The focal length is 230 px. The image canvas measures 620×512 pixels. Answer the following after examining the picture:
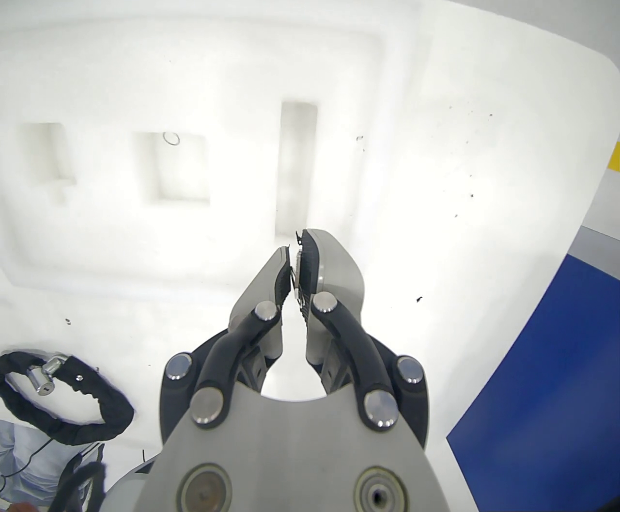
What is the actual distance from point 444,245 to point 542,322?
174 mm

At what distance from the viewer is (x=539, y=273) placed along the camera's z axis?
9.04 inches

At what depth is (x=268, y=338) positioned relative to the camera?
0.082m

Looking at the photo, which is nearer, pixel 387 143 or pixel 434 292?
pixel 387 143

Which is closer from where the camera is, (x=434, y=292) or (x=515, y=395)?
(x=434, y=292)

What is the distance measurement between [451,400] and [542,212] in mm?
282

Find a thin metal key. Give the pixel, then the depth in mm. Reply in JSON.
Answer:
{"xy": [298, 281], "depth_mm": 122}

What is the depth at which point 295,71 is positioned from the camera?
5.18 inches

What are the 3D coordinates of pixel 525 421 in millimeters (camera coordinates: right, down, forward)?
(296, 231, 267)

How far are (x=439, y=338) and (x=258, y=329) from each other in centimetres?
27.0

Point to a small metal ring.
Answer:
(170,137)

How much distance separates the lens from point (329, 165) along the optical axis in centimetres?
15.4

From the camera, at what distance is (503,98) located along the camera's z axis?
0.165 meters

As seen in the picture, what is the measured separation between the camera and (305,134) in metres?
0.147

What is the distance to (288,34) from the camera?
0.402 ft

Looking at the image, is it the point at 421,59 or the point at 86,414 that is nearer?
the point at 421,59

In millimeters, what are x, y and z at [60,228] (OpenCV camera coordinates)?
(-188, -14, 169)

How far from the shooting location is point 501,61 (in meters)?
0.154

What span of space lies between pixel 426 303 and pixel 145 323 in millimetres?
309
